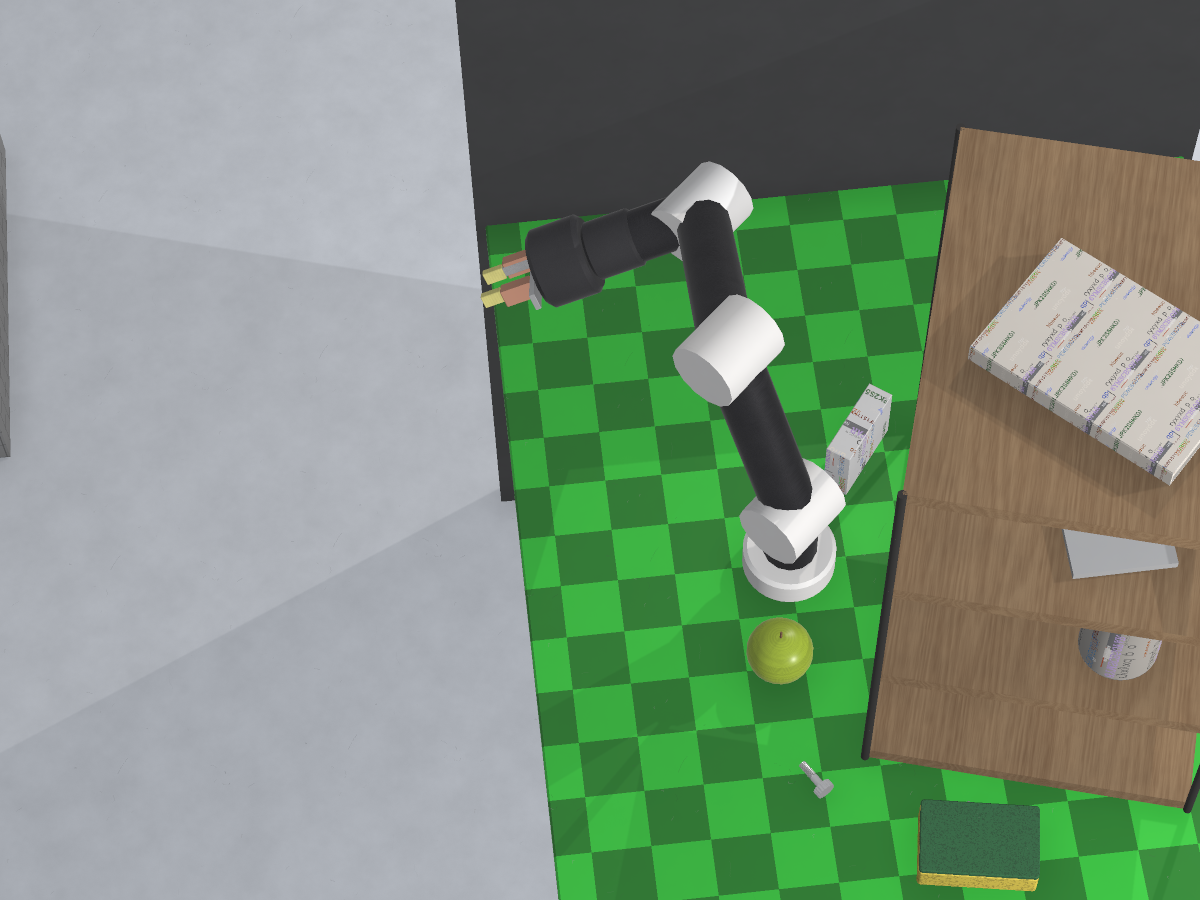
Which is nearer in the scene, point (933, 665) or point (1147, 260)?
point (1147, 260)

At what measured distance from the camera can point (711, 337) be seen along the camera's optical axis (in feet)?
9.282

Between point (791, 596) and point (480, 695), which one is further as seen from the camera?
point (480, 695)

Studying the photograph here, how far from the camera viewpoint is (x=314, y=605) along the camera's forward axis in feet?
12.417

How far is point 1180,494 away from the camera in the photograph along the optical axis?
254.0cm

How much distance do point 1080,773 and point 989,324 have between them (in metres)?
0.575

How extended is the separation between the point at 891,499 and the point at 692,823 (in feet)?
1.348

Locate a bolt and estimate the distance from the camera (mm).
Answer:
(820,784), 2969 mm

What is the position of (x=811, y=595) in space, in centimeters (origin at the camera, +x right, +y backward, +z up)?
(21.1, -308.2, -14.5)

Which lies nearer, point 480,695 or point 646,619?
point 646,619

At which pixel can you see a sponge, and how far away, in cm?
(978, 845), 291.6 cm

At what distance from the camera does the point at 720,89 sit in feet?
10.335

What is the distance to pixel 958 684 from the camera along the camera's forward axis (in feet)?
9.297

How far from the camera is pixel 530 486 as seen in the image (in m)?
3.158

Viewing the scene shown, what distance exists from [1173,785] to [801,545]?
425mm

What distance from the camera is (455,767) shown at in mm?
3674

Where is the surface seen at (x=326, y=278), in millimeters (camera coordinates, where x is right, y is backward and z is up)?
(-357, -4021, 224)

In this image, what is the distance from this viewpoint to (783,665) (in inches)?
118.01

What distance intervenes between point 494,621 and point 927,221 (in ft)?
2.641
